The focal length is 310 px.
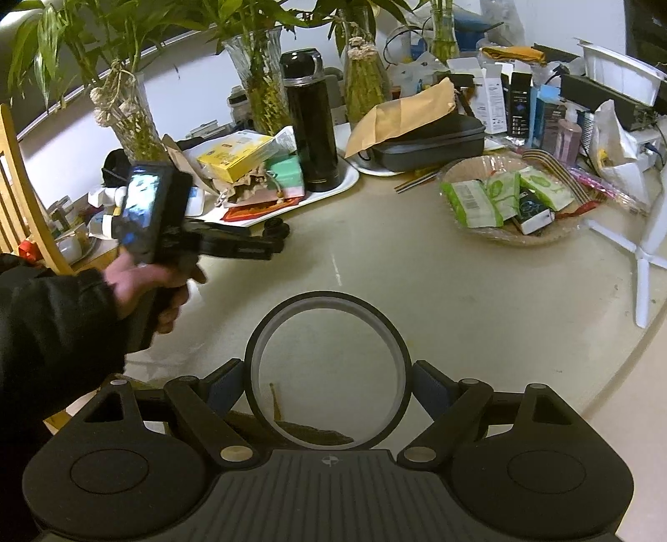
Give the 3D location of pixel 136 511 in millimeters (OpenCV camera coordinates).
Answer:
(-32, 37, 34)

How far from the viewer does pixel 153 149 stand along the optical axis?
18.85 inches

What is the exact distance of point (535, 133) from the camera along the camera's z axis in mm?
499

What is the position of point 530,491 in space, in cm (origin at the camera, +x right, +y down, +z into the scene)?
(3.7, 3.7, 3.9)

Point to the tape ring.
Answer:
(329, 369)

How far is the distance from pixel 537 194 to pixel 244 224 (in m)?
0.446

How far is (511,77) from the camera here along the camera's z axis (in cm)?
44.3

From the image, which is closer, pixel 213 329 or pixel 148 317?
pixel 148 317

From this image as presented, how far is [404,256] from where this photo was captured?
1.246ft

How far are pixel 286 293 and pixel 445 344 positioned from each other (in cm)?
19.0

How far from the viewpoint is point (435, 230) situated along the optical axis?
0.402 m

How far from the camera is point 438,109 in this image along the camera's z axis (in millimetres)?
372

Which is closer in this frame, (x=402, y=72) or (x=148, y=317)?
(x=148, y=317)

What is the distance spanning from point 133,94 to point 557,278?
1.847 ft

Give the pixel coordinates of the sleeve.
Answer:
(46, 334)

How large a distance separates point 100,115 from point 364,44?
395 millimetres

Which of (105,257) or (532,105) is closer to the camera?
(532,105)

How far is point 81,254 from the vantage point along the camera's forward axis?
27.17 inches

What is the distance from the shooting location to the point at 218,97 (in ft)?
2.771

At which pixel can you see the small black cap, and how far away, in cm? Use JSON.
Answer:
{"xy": [277, 228], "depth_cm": 43.0}
